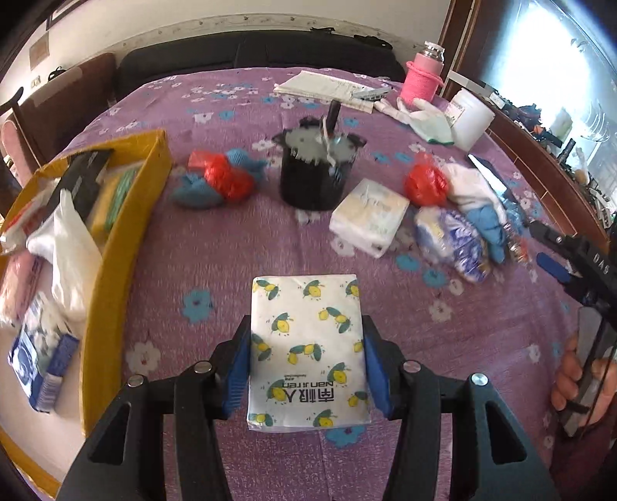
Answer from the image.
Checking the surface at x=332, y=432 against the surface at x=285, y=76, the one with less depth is the surface at x=332, y=432.
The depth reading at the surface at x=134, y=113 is 11.4 inches.
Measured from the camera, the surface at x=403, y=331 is 5.8 inches away.
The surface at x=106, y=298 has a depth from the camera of 3.8 inches.
